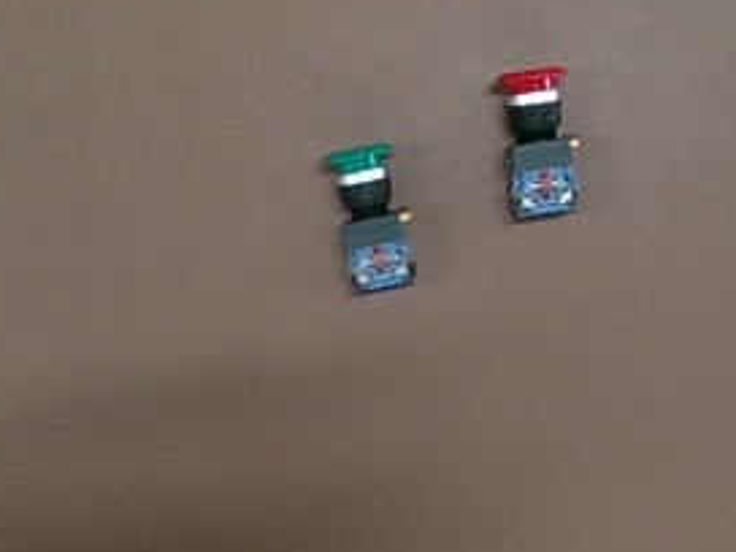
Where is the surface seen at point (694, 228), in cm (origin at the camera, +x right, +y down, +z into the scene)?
(18.7, -2.6, 60.1)

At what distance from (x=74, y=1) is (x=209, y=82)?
0.279 feet

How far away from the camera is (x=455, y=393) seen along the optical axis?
0.617 m

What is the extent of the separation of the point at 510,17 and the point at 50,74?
25.8 cm

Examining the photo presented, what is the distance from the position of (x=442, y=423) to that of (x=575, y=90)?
0.670 feet

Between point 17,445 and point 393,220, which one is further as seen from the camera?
point 17,445

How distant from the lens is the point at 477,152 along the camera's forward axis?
60.5 centimetres

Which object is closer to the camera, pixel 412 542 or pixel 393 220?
pixel 393 220

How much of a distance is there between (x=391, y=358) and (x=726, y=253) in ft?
0.667

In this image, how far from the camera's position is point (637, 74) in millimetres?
596

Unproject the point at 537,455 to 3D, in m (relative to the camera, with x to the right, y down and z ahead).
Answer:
(0.102, 0.108, 0.617)

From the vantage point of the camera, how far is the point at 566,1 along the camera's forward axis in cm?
59.6

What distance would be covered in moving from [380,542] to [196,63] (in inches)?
11.72

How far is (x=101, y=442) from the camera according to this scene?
2.072 feet

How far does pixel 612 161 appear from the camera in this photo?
1.971 feet

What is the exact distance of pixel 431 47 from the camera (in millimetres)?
602

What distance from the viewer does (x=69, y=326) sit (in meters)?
0.627

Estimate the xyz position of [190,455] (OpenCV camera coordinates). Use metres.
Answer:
(-0.106, 0.109, 0.629)

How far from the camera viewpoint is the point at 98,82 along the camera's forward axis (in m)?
0.614

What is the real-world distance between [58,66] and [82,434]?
0.211m
